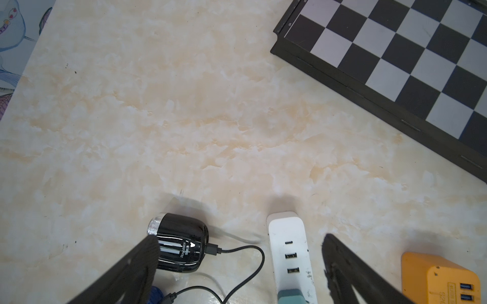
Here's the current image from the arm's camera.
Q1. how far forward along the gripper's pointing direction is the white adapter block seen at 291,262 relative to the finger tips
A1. 5.0 centimeters from the fingertips.

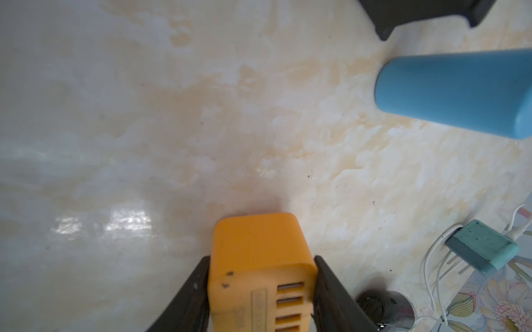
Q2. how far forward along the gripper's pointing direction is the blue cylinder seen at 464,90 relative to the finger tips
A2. 1.5 centimeters from the fingertips.

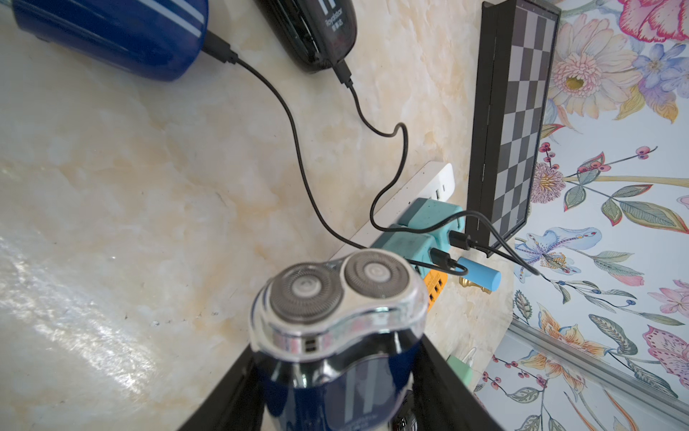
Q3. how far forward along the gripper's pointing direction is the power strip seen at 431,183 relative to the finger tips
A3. 18.0 centimeters from the fingertips.

